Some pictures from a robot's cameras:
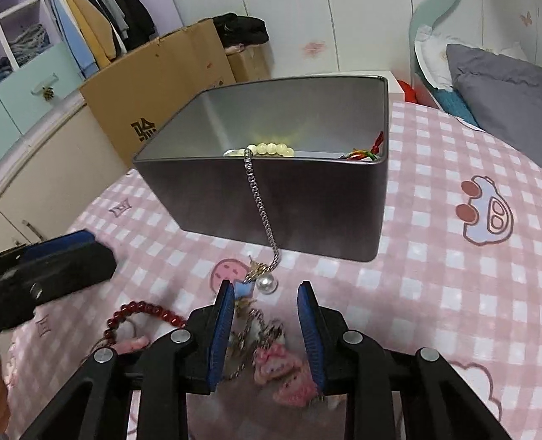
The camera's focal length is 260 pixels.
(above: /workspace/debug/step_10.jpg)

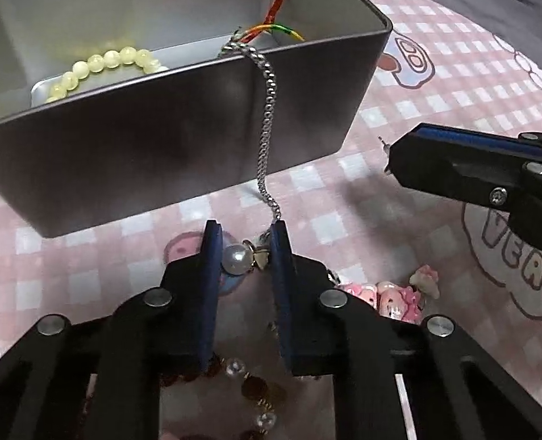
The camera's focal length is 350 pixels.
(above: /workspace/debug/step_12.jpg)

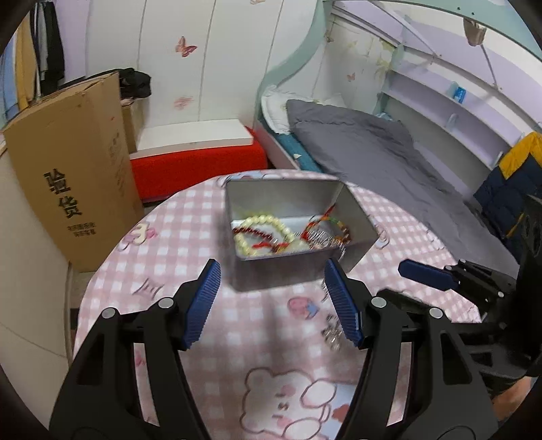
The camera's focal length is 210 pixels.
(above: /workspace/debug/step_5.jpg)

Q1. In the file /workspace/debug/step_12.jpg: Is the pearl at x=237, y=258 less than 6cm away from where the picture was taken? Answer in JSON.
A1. {"answer": false}

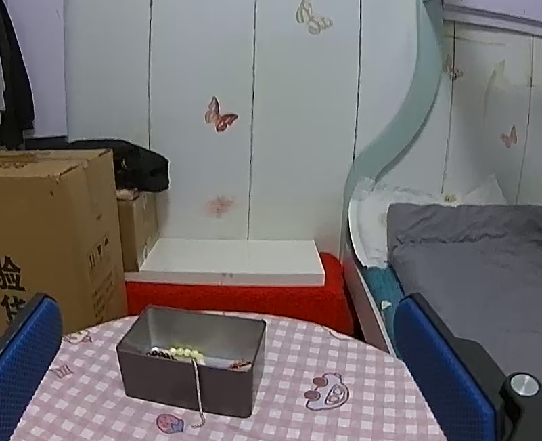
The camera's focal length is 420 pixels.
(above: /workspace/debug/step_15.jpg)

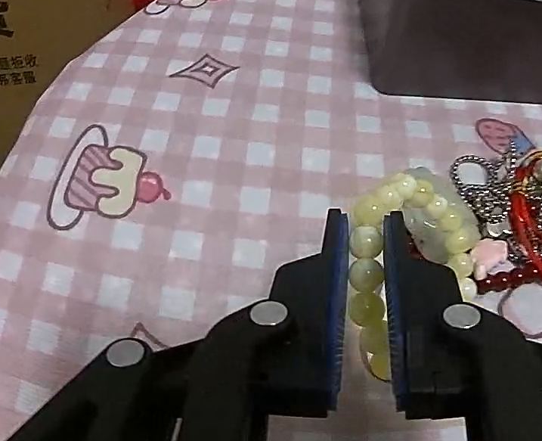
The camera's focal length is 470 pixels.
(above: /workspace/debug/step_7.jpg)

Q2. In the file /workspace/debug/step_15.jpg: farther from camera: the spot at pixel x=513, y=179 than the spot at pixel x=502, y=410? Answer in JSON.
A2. {"answer": true}

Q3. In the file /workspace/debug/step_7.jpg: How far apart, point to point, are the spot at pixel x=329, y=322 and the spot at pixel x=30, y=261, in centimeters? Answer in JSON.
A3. {"answer_cm": 13.5}

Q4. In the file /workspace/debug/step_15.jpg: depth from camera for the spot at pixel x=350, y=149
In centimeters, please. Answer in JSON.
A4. {"answer_cm": 156.3}

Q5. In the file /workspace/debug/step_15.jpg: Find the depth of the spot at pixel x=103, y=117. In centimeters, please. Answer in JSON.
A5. {"answer_cm": 149.5}

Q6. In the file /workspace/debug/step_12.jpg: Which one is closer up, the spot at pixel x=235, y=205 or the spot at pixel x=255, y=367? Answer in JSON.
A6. {"answer": "spot at pixel x=255, y=367"}

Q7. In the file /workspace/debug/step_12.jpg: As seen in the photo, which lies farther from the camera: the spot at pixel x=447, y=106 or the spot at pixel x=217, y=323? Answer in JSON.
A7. {"answer": "spot at pixel x=447, y=106"}

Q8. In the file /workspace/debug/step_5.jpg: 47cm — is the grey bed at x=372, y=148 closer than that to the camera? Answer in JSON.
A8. {"answer": false}

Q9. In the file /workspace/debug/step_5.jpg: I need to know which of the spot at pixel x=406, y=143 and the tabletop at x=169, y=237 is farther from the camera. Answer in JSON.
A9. {"answer": "spot at pixel x=406, y=143"}

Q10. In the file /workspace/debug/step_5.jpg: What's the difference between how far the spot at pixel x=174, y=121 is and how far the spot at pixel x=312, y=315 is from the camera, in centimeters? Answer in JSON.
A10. {"answer_cm": 93.6}

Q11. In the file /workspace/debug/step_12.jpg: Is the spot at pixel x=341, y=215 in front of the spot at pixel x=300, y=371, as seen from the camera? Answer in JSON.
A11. {"answer": false}

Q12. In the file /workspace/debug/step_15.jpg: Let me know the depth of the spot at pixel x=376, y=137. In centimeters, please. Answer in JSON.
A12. {"answer_cm": 154.7}

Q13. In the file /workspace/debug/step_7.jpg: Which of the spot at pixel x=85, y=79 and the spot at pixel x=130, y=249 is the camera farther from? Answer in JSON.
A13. {"answer": "spot at pixel x=85, y=79"}

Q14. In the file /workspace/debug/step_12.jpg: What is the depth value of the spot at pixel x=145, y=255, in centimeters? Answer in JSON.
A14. {"answer_cm": 12.4}

